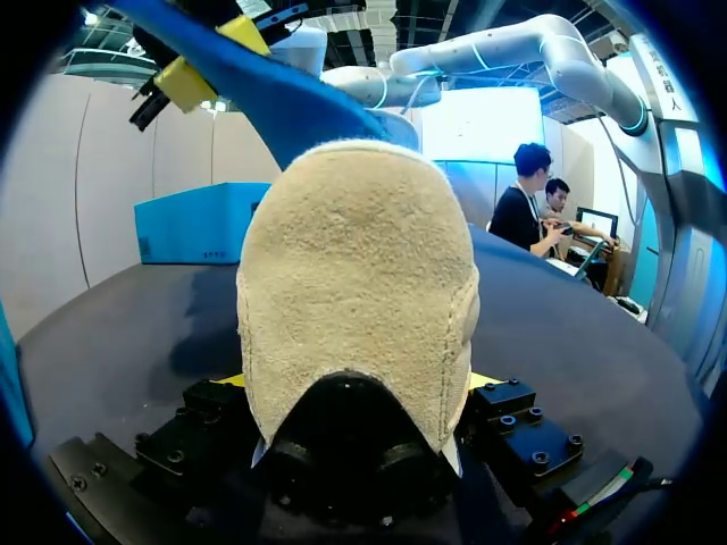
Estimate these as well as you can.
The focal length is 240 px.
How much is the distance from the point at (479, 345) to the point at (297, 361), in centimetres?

The distance of the point at (479, 345) from the point at (297, 361) is about 16.5 centimetres.

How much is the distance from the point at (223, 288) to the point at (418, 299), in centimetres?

The distance of the point at (223, 288) from the point at (418, 299) is about 29.2 centimetres.

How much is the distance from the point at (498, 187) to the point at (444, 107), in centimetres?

The distance of the point at (498, 187) from the point at (444, 107) is about 82.5 centimetres.

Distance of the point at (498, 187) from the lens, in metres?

The point at (498, 187) appears at a camera distance of 1.729 metres.

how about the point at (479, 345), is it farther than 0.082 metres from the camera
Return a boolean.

True

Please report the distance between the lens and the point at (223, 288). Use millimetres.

The point at (223, 288) has a depth from the camera of 278 millimetres.

